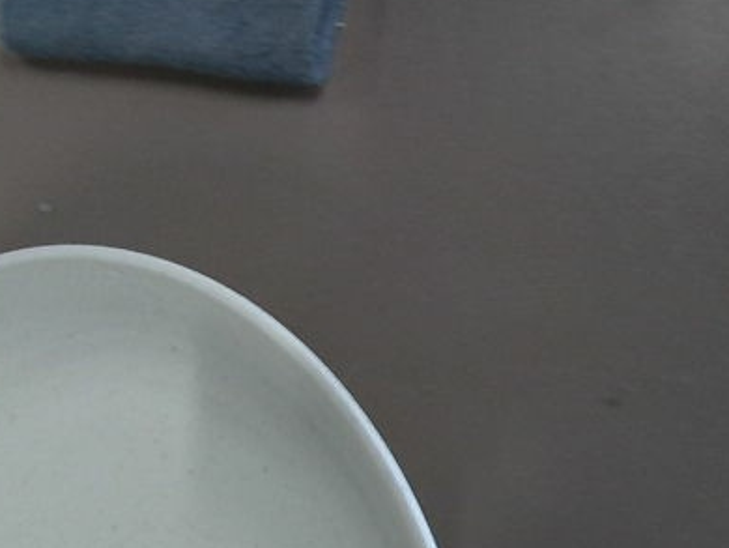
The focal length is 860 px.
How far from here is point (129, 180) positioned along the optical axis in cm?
29.9

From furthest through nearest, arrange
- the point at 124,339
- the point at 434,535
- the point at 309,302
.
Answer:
the point at 309,302 > the point at 434,535 > the point at 124,339

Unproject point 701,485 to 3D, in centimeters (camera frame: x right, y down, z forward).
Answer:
(9.6, 6.0, 24.1)

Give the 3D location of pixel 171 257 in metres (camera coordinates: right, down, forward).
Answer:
(-0.065, -0.006, 0.292)

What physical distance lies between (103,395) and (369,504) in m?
0.07

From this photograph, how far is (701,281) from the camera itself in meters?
0.25

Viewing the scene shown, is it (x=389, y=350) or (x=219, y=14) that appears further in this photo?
(x=219, y=14)

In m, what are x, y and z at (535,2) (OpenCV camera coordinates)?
(0.055, -0.087, 0.276)

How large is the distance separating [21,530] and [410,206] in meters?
0.14

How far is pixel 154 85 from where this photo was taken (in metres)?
0.30

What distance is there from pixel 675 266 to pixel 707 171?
0.03 m

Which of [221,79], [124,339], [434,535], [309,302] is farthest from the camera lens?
[221,79]

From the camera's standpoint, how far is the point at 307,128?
11.31 inches

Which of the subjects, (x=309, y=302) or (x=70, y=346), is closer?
(x=70, y=346)

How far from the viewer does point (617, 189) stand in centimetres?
26.0

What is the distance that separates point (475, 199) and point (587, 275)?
0.138 feet

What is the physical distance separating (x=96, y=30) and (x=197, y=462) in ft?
0.55

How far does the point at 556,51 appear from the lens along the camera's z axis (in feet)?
0.89

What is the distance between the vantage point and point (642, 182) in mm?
259

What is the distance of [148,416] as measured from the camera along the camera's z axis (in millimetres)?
209

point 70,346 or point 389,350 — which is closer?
point 70,346

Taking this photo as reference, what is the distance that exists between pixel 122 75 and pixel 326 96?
7.5cm

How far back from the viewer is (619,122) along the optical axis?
0.865ft
